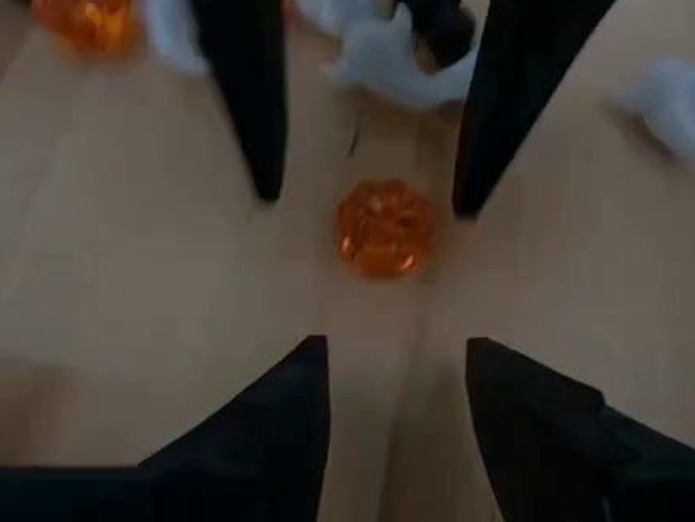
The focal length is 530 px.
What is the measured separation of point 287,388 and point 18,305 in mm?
76

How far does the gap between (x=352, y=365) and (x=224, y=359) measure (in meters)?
0.029

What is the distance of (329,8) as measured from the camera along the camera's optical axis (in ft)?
0.472

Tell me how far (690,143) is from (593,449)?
11.2cm

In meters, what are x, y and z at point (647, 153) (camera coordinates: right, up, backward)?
(0.084, 0.030, -0.145)

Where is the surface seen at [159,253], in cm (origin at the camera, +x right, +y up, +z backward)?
(-4.4, 0.2, -12.5)

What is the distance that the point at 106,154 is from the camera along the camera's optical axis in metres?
0.133

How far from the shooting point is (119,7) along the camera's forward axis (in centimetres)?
14.2

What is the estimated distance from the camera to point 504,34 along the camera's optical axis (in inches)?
3.60

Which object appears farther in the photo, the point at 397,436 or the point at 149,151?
the point at 149,151

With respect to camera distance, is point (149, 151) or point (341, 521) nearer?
point (341, 521)

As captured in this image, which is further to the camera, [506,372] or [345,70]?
[345,70]

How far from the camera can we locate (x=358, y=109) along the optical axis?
0.143 m

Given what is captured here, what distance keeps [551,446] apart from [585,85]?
0.119m

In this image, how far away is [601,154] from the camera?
14.4 centimetres

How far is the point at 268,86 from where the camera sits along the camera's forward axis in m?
0.099

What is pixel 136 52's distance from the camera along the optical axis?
145 mm

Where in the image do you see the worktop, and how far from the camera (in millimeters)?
(51, 286), 120 millimeters
